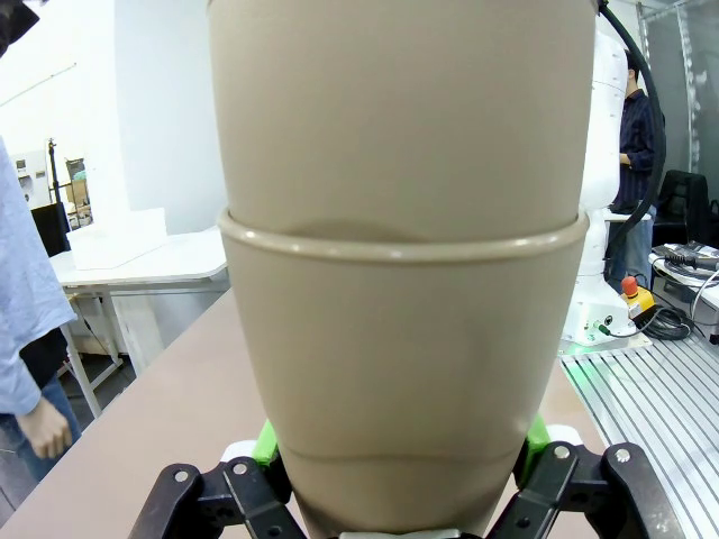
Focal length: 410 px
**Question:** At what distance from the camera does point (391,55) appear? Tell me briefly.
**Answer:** Measured from the camera, point (391,55) is 46 millimeters away.

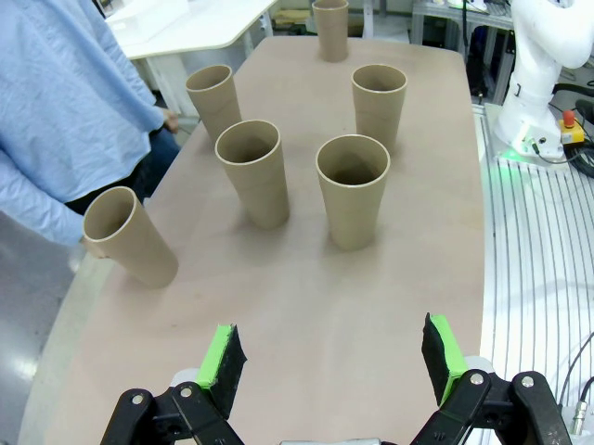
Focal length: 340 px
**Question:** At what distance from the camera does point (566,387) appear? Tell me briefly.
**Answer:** Measured from the camera, point (566,387) is 425 millimeters away.

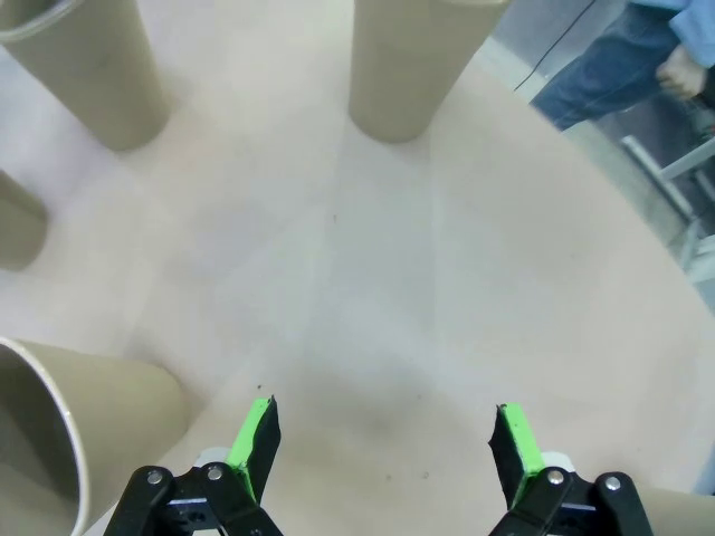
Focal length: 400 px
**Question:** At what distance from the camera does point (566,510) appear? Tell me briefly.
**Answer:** Measured from the camera, point (566,510) is 76 millimeters away.

